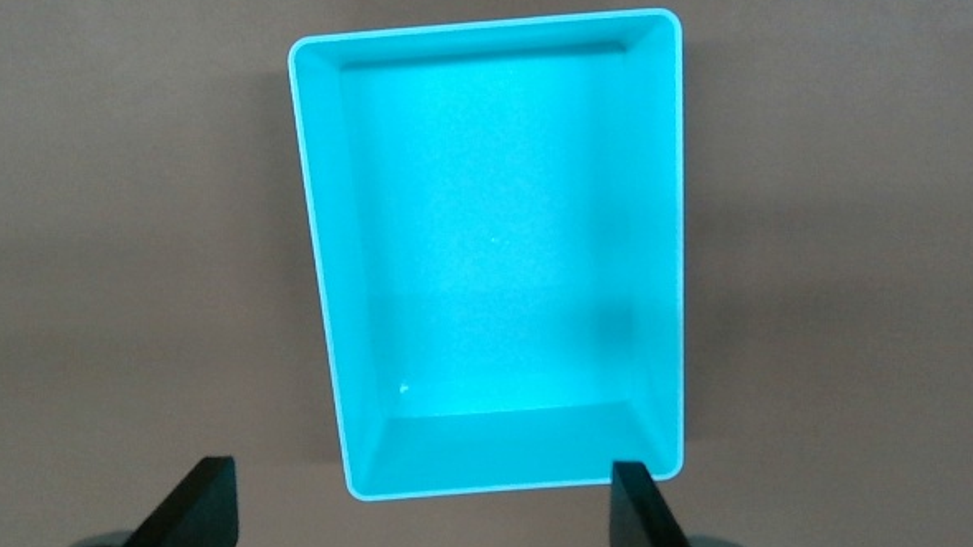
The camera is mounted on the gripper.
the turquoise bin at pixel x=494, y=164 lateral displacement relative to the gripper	1.2 inches to the right
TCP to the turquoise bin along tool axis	11.4 inches
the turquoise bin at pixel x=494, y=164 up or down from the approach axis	up
